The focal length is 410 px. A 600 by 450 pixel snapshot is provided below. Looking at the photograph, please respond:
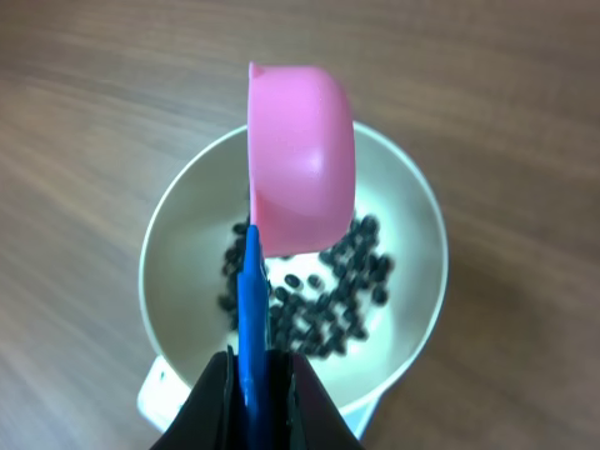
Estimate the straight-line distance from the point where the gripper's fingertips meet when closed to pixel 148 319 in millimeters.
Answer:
147

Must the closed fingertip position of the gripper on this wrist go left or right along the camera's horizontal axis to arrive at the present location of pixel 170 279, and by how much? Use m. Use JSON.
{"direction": "left", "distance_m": 0.072}

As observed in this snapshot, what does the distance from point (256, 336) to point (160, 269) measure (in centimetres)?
17.8

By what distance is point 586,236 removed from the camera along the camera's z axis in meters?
0.275

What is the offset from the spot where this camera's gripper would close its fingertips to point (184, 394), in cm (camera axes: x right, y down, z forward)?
(-7.5, 8.9, 19.3)

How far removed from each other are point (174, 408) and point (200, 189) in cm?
16.1

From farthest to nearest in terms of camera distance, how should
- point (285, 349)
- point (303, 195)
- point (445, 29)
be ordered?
point (445, 29)
point (285, 349)
point (303, 195)

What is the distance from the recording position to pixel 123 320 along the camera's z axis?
34.1 centimetres

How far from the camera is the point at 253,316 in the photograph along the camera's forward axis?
0.277 feet

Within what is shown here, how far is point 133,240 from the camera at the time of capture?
365 mm

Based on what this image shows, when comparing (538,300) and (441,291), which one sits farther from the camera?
(538,300)

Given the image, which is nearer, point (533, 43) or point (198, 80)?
point (533, 43)

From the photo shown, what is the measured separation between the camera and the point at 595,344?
25.5cm

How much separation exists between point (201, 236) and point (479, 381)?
20.0cm

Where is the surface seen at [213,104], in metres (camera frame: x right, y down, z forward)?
(-0.086, -0.119, 0.392)

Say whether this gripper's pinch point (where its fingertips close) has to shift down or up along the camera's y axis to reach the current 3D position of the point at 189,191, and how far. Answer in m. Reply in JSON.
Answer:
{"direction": "up", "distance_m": 0.056}

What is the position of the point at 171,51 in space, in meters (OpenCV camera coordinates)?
(-0.142, -0.191, 0.433)

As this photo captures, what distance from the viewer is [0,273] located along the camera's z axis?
397mm

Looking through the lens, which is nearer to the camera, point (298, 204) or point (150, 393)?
point (298, 204)

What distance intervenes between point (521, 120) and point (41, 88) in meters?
0.522

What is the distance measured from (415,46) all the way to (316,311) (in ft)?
0.798

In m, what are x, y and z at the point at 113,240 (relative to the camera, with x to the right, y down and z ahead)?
(-0.178, 0.015, 0.371)

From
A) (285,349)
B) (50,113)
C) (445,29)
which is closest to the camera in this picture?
(285,349)

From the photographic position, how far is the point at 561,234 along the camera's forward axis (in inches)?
10.97

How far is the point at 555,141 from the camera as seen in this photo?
0.299 m

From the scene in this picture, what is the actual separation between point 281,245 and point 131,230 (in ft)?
0.915

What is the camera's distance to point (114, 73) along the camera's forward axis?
0.448 metres
